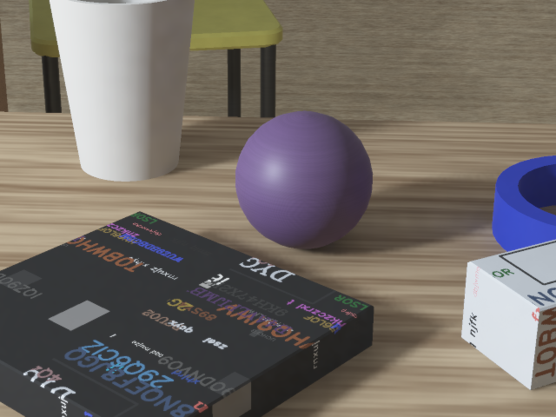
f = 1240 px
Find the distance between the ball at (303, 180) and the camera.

22.3 in.

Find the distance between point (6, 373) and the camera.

18.5 in.

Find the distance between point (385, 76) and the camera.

132.9 in.

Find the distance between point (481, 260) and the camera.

20.3 in.

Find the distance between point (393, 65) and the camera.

136.2 in.

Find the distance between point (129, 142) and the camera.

26.3 in.

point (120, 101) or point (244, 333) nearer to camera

Point (244, 333).

